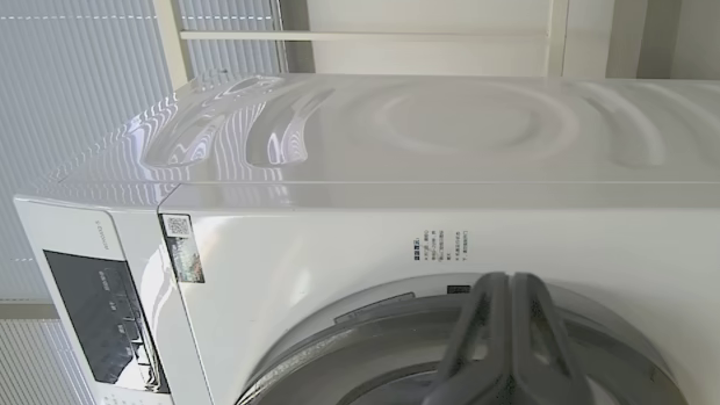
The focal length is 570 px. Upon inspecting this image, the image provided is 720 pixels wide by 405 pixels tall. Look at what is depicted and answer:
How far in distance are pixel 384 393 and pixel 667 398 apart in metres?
0.255

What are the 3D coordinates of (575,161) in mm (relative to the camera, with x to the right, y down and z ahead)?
(195, -37, 498)

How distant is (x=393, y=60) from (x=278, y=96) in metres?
0.568

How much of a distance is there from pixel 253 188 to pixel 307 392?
0.605ft

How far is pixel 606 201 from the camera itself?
43.0 cm

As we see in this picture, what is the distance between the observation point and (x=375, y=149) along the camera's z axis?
1.819 feet

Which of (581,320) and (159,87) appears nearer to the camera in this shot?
(581,320)

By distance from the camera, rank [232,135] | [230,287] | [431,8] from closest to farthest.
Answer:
[230,287]
[232,135]
[431,8]

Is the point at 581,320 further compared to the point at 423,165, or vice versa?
the point at 423,165

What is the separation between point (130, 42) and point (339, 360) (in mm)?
1028

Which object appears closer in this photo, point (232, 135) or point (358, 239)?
point (358, 239)

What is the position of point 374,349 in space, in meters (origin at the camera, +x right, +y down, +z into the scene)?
(0.013, 0.121, 0.480)

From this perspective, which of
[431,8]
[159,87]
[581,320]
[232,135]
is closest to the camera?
[581,320]

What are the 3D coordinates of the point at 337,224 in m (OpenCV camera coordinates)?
(-0.016, 0.017, 0.464)

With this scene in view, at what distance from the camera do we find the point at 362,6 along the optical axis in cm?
117.9

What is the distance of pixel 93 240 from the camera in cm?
52.3

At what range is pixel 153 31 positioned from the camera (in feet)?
4.189

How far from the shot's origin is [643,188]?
0.443 metres

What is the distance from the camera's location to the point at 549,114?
603mm

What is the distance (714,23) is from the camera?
0.883 m

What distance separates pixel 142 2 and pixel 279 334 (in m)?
0.963

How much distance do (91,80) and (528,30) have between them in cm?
92.6

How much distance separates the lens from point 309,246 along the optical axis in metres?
0.478
